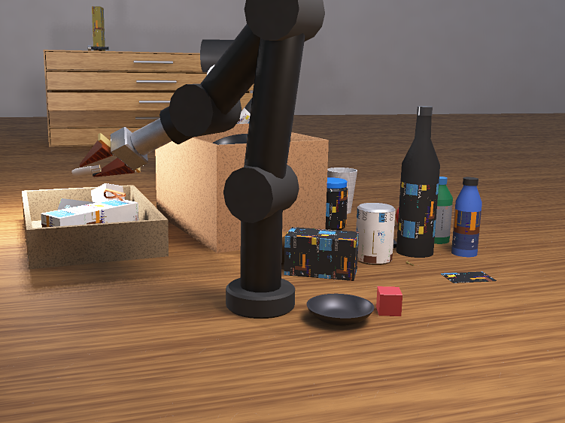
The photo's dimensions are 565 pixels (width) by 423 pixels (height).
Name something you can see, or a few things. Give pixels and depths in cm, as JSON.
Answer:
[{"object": "bottle", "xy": [418, 191], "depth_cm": 130.6}, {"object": "card", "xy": [468, 277], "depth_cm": 121.7}, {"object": "box", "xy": [321, 253], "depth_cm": 118.5}, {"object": "block", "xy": [389, 301], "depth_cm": 102.0}]

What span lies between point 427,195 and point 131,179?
1.127m

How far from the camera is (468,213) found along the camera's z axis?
1327mm

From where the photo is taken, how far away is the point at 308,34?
0.948 m

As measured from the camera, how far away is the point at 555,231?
5.148 ft

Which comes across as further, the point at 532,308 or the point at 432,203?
the point at 432,203

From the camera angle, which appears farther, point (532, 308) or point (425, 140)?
point (425, 140)

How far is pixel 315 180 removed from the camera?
141.6 cm

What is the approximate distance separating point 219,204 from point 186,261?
0.130 meters

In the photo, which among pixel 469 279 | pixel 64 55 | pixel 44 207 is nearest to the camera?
pixel 469 279

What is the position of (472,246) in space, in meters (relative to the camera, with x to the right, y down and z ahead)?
(0.387, 0.070, 1.344)

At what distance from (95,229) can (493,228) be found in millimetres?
926

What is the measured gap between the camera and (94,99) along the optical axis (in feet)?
8.825

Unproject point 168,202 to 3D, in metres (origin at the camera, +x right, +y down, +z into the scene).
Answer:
(-0.271, -0.022, 1.570)

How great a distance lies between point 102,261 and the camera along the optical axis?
1.259 metres

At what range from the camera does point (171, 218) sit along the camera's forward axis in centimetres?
156.6

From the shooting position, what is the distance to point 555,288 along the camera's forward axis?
1.173m

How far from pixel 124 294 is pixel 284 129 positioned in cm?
39.4
